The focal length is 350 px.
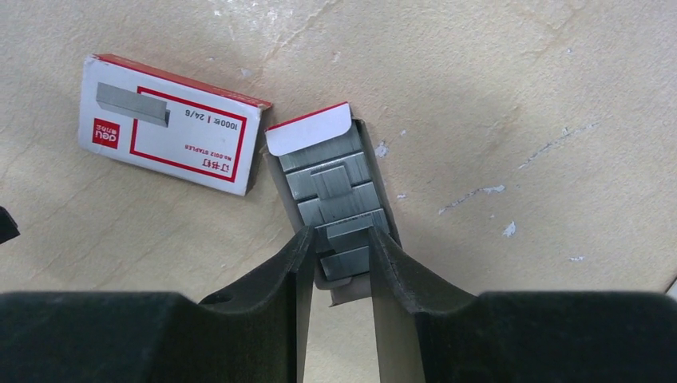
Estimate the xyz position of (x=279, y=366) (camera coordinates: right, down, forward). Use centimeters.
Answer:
(-1.3, 3.5, 7.0)

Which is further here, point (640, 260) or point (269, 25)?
point (640, 260)

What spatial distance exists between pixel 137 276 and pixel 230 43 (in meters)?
0.122

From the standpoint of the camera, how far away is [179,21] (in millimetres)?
137

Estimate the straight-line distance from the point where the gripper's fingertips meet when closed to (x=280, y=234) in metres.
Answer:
0.032

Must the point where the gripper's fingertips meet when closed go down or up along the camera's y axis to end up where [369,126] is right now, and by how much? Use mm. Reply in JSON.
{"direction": "up", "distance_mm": 45}

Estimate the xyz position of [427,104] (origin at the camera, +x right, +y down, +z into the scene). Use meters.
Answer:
(0.034, -0.039, 0.144)

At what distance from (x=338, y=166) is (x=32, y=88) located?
0.135m

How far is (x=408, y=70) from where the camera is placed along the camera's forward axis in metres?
0.140

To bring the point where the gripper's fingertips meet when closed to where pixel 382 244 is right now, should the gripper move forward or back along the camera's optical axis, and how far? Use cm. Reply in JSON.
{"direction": "back", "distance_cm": 3.3}

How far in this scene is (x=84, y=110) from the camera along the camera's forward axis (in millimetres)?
132

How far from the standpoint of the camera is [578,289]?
0.555 feet

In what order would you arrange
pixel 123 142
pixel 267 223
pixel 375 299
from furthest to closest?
pixel 267 223
pixel 123 142
pixel 375 299

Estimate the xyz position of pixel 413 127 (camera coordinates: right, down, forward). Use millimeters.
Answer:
(29, -30, 147)

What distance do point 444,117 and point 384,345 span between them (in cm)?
9.6

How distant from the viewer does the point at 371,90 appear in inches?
5.63

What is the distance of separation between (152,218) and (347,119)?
104 mm

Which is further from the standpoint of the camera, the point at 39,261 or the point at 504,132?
the point at 39,261

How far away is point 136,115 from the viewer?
0.133 m

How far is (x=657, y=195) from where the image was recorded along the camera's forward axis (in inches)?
6.04

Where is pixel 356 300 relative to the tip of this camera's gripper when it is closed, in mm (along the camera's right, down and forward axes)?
(7, 37, 24)

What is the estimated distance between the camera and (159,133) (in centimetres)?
13.5

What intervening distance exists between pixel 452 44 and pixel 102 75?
13.5 centimetres

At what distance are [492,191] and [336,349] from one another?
11.3 cm

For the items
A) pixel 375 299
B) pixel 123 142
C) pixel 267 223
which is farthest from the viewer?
pixel 267 223

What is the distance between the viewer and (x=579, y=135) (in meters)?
0.146

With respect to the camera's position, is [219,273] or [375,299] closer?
[375,299]
